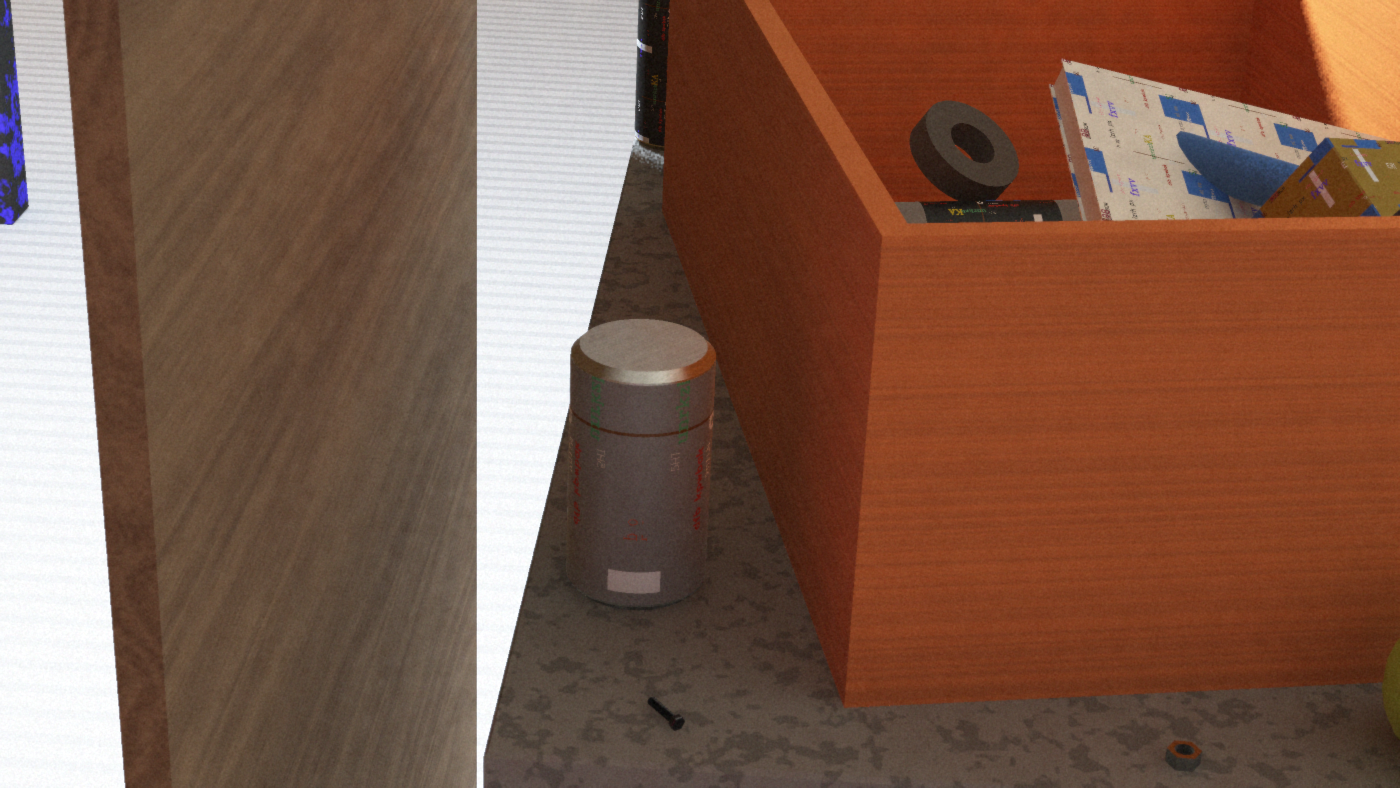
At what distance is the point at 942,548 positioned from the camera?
97.5cm

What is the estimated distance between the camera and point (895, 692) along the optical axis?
1004 mm

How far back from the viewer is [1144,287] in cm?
93.6

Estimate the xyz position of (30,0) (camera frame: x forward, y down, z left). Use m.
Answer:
(4.527, -0.772, 1.313)

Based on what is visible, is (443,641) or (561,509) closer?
(561,509)

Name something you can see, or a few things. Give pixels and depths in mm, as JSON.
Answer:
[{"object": "nut", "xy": [1183, 756], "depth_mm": 968}, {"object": "can", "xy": [639, 462], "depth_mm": 1032}]

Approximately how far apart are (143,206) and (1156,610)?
0.46 m

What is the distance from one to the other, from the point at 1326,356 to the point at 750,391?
1.136 ft

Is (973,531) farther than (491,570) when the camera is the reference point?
No

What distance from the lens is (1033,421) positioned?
955 mm

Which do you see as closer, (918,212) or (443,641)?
(918,212)

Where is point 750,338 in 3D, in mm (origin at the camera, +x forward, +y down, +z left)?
(1212, -29, -27)

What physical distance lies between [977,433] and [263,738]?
40.9cm

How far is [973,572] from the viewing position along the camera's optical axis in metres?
0.98

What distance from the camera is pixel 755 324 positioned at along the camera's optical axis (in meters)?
1.20

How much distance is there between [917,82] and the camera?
59.47 inches

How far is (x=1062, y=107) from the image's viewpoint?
1199mm

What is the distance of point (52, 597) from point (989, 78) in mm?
1396
